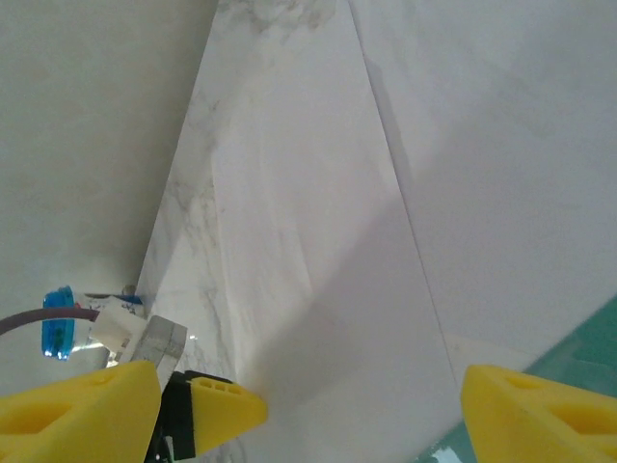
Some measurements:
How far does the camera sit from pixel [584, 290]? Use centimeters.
14.1
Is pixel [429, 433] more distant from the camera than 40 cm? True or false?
false
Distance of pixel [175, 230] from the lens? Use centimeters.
46.5
